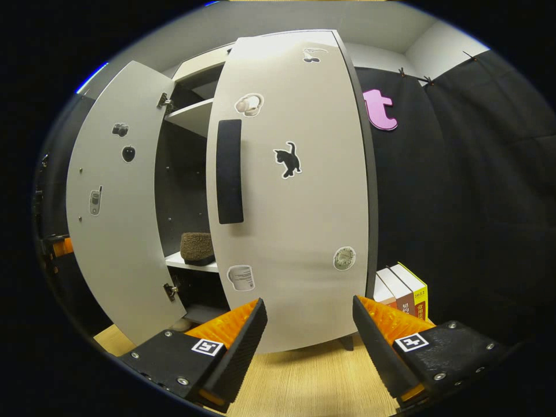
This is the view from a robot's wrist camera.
**Question:** Using depth, how far is the spot at pixel (387, 136) from the spot at pixel (347, 237)? Answer in centimetres.
**Answer:** 76.0 centimeters

**Question:** Is the gap between the camera and the spot at pixel (387, 136) smaller than 40 centimeters? Answer yes or no.
**Answer:** no

**Question:** How much distance separates the camera from the spot at pixel (347, 237)? Answer in centimetres.
**Answer:** 31.3 centimeters

**Question:** Let me check the distance from the spot at pixel (295, 247) to the spot at pixel (353, 227). Answer in centimetres.
**Answer:** 11.2 centimeters

**Question:** What's the distance to the spot at pixel (295, 247) from the camera position? Answer in centimetres.
**Answer:** 30.6 centimeters

**Question:** Which of the spot at pixel (191, 125) and the spot at pixel (260, 124) is at the front, depth-wise?
**Answer:** the spot at pixel (260, 124)

